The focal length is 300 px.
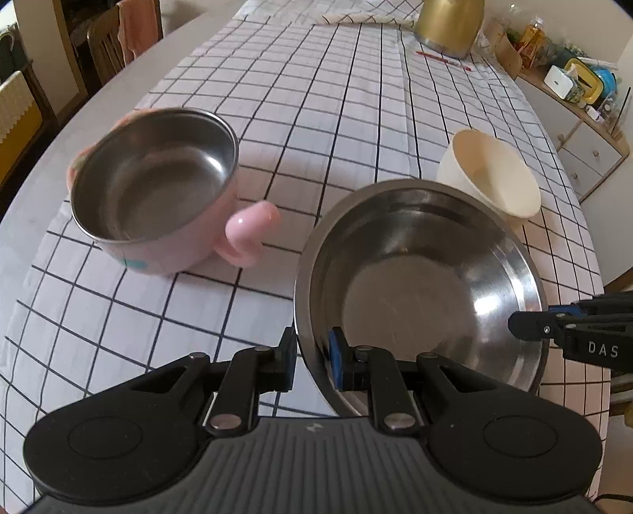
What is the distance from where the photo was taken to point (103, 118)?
29.2 cm

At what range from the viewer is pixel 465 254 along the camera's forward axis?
0.215m

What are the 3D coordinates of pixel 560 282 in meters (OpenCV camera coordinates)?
(0.299, 0.023, 0.264)

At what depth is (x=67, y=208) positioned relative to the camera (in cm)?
22.9

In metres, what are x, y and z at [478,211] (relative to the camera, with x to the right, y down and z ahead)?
(0.126, -0.040, 0.199)

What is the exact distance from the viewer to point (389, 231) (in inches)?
8.30

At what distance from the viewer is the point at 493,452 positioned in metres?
0.044

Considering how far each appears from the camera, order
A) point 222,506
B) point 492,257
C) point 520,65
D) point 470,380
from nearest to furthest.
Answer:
1. point 222,506
2. point 470,380
3. point 492,257
4. point 520,65

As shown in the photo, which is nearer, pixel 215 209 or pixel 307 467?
pixel 307 467

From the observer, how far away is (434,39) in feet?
1.601

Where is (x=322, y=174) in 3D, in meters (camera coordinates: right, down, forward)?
(0.009, -0.086, 0.279)

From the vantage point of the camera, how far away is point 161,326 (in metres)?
0.198

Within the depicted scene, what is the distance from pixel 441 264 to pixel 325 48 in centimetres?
43.7

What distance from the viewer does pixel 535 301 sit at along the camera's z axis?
176 mm

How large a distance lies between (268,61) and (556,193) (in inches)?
19.54

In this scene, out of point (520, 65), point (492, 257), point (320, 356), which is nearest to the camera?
point (320, 356)

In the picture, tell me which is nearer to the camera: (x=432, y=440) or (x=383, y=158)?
(x=432, y=440)

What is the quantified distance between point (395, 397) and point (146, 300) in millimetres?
204

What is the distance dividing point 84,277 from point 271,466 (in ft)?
0.816

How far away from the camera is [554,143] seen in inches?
26.72

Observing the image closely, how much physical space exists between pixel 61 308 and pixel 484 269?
14.15 inches

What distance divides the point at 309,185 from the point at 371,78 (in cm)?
25.6
